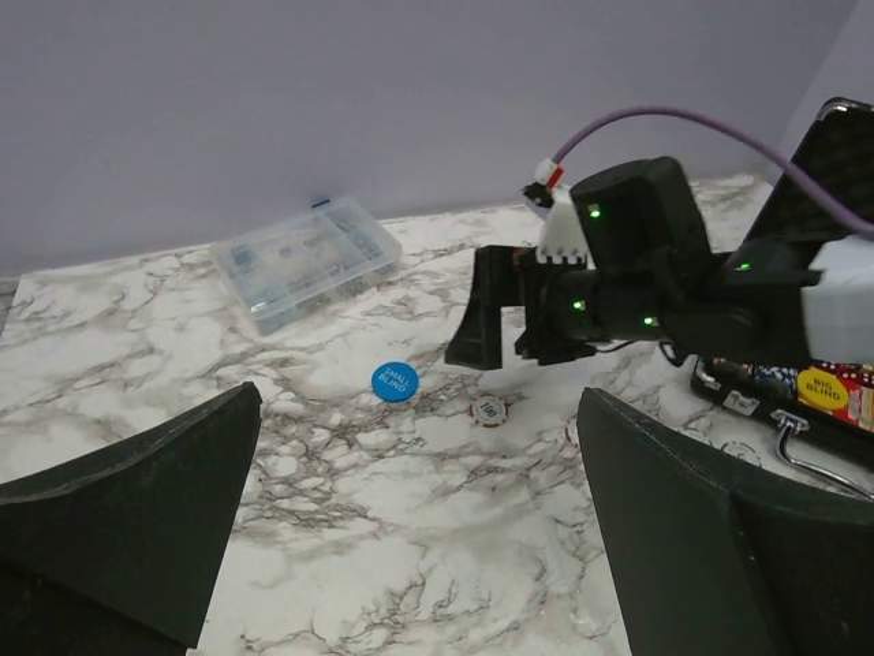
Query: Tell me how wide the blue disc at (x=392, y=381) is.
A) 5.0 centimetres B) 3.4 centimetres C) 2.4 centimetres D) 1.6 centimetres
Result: A) 5.0 centimetres
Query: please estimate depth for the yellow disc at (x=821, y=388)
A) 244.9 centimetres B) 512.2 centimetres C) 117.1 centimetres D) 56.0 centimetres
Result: D) 56.0 centimetres
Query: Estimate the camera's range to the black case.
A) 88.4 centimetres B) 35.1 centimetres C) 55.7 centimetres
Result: C) 55.7 centimetres
